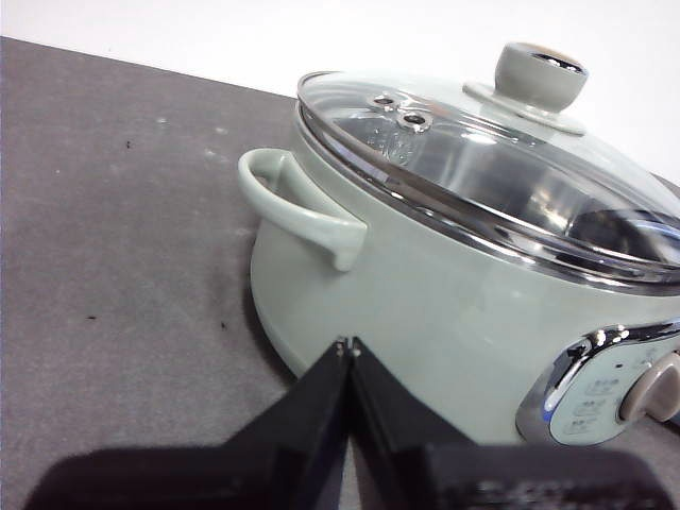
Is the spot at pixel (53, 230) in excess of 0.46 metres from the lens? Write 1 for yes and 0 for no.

0

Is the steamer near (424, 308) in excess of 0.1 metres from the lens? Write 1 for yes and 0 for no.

1

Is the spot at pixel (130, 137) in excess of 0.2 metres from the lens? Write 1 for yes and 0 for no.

1

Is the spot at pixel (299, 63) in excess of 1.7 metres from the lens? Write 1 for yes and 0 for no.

0

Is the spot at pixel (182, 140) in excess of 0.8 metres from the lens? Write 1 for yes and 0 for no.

0

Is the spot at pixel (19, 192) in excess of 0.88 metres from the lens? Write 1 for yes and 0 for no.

0

